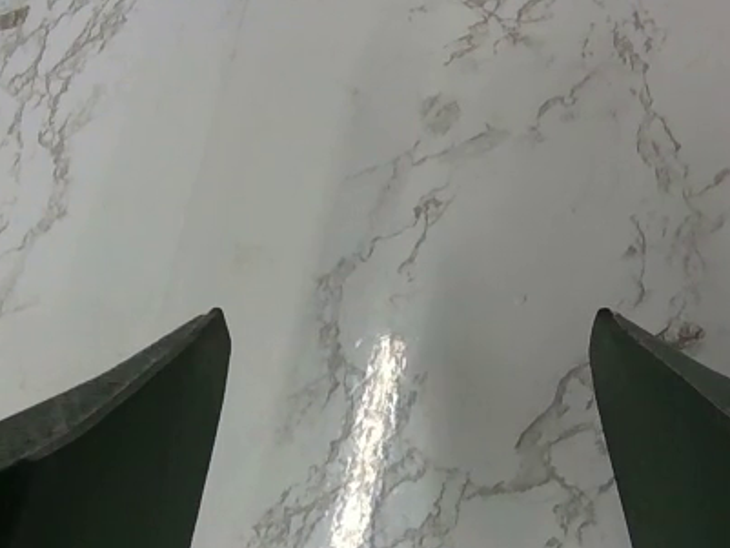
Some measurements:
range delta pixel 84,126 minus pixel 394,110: 45 mm.
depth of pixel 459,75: 218 mm.
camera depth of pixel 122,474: 101 mm.
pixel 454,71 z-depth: 219 mm.
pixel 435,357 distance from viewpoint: 207 mm.
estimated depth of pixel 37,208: 270 mm.
